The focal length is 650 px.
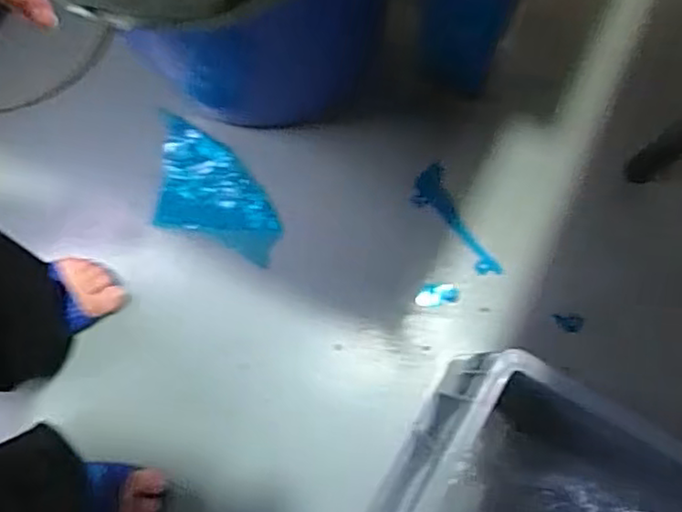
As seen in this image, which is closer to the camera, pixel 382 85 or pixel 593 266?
pixel 382 85

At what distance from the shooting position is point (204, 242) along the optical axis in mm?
867

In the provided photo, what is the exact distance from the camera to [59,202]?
2.881 feet

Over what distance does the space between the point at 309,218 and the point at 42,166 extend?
1.201 ft

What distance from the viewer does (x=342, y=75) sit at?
86.1cm

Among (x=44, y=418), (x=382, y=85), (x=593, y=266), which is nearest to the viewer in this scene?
(x=44, y=418)

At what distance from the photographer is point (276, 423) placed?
2.751ft

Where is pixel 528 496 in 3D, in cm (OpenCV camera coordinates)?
(22.4, 28.8, 78.0)

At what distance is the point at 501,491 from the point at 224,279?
43.8 cm

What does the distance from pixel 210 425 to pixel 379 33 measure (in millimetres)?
548

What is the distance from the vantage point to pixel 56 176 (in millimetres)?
885

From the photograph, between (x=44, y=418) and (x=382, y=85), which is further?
(x=382, y=85)

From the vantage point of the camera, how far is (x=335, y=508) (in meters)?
0.817

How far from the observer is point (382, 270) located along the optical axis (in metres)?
0.870

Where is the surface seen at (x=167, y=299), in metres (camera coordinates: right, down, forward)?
(-0.228, 0.057, 0.863)

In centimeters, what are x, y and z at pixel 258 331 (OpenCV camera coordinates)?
(-10.8, 9.9, 85.9)

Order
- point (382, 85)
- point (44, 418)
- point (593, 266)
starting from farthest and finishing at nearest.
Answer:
point (593, 266), point (382, 85), point (44, 418)

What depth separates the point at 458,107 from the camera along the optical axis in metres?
0.881

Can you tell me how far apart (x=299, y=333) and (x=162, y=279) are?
0.634 feet

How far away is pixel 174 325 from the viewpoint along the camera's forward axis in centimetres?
85.9

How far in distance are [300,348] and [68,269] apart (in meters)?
0.312

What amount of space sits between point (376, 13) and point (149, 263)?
43.5 centimetres

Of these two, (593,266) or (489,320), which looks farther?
(593,266)
